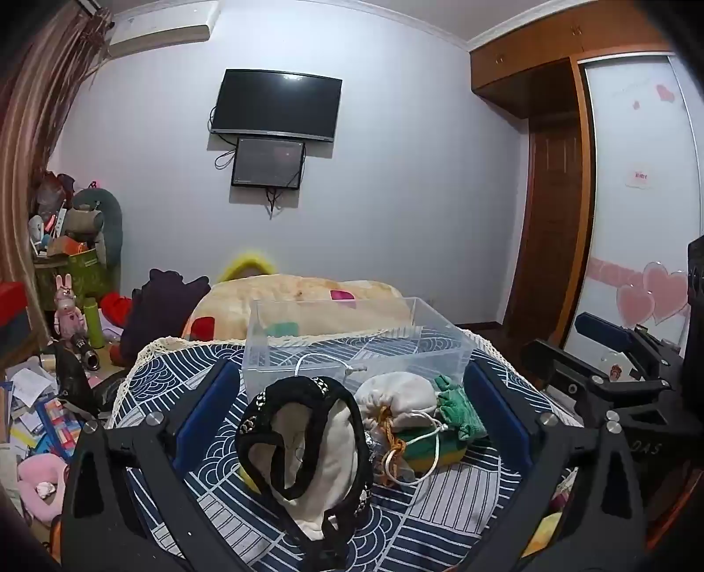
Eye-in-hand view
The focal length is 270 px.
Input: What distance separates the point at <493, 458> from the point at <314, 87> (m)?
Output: About 1.74 m.
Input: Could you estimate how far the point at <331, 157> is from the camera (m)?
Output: About 1.49 m.
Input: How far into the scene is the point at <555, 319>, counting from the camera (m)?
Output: About 1.62 m.
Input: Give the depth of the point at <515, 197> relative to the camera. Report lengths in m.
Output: About 1.97 m.
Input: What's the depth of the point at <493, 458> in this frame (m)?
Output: About 0.20 m.
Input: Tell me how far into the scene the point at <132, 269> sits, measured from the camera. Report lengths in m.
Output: About 1.29 m.
